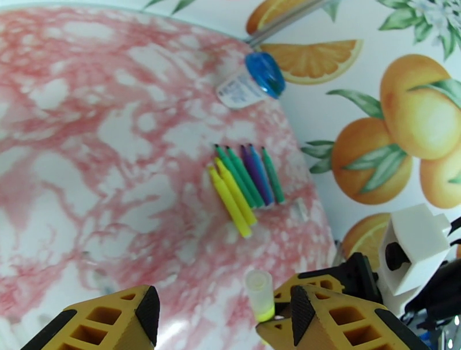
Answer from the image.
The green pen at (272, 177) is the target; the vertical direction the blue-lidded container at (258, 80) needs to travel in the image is down.
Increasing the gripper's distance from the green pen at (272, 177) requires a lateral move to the left.
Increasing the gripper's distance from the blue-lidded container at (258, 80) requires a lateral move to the left.
